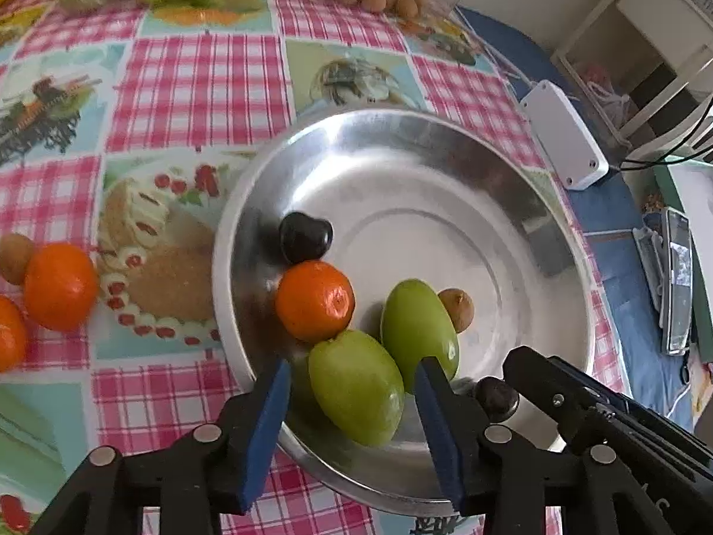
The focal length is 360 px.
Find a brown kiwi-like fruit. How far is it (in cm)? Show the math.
Location: (458, 308)
Endpoints: (450, 288), (469, 326)
Apparent size = sqrt((469 - 450)^2 + (326 - 288)^2) = 42 px
Physical size ≈ 2.3 cm
Depth = focal length * physical size / apparent size = 360 * 2.3 / 42 = 19.7 cm
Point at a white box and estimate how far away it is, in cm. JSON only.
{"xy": [567, 142], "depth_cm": 29.9}
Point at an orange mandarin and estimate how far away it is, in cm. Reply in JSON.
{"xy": [316, 300], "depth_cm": 15.5}
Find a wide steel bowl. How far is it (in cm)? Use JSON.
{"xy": [461, 160], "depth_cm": 24.0}
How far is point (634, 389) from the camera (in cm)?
24.5
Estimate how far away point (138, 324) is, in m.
0.15
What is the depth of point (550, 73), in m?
0.44
